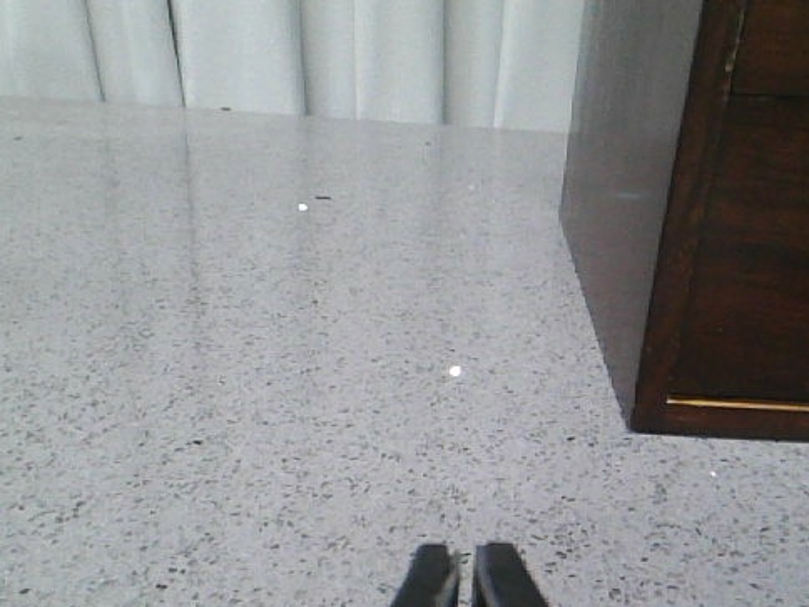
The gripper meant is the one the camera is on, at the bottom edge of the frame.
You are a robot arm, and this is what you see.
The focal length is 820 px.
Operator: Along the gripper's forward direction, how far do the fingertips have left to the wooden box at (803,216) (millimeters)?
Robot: 161 mm ahead.
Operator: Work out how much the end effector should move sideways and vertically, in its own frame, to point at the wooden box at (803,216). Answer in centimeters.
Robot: Move 10.7 cm right and 2.5 cm up.
